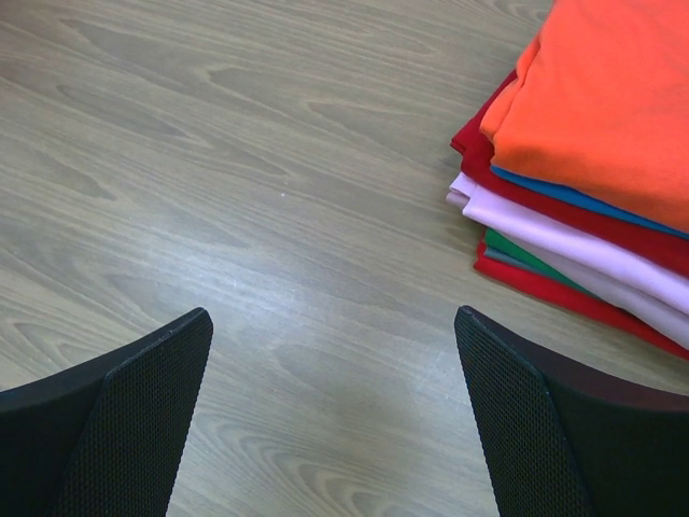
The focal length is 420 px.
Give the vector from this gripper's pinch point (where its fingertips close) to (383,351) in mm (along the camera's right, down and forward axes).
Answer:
(33, 49, 169)

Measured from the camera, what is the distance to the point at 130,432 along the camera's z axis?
0.311 ft

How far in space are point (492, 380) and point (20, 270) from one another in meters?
0.406

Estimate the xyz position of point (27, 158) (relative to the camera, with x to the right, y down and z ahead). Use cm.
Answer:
(-30.3, -9.7, 39.6)

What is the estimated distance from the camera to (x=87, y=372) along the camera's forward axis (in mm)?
91

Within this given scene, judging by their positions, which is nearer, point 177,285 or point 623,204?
point 623,204

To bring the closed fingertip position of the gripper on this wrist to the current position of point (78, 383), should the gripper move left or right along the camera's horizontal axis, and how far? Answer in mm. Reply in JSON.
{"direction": "left", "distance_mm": 48}

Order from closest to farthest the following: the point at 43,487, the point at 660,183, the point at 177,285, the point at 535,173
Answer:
1. the point at 43,487
2. the point at 660,183
3. the point at 535,173
4. the point at 177,285

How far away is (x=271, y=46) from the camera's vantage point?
41.4 centimetres

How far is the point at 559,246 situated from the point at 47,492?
10.53 inches

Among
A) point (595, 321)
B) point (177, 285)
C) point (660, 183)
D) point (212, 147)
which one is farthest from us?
point (212, 147)

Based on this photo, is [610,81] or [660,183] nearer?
[660,183]

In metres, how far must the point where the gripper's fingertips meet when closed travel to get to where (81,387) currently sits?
0.082

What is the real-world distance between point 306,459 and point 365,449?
0.043m

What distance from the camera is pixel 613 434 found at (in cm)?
6.1

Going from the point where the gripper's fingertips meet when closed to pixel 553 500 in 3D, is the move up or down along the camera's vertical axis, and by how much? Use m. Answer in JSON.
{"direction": "down", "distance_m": 0.026}

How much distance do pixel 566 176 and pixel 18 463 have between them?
0.762 feet

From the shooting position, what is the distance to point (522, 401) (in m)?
0.093

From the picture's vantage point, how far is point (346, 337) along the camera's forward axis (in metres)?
0.323

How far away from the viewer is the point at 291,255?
34.6 cm

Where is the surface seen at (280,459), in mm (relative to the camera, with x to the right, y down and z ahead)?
(-48, 142, 300)

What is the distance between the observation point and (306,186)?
36.4 centimetres

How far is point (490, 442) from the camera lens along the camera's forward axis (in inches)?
4.53

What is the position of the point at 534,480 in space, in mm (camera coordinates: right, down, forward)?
(39, 46, 88)

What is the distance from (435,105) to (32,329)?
1.289ft

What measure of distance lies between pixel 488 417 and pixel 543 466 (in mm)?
33

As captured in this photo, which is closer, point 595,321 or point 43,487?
point 43,487
